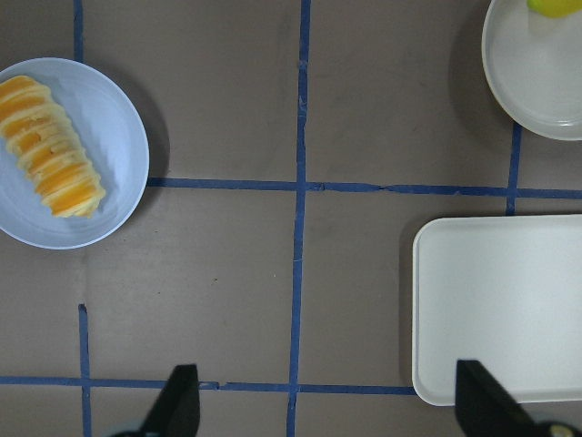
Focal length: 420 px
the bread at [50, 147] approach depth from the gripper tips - 28 cm
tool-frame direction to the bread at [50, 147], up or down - up
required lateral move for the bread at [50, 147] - left
